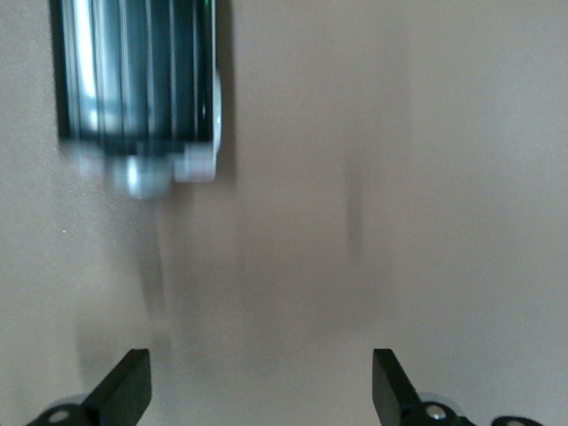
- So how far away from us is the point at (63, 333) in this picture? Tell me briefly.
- 15.3 centimeters.
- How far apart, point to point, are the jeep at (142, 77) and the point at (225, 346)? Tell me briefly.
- Just about 11.6 centimeters.
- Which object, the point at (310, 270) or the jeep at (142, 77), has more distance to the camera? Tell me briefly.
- The point at (310, 270) is deeper.
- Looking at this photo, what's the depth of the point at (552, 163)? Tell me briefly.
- 20.5 centimeters.
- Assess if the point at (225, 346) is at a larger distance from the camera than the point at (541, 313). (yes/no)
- no
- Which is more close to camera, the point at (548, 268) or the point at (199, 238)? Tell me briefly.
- Pretty sure it's the point at (199, 238).
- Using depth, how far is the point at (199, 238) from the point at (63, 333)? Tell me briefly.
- ~6.6 centimeters
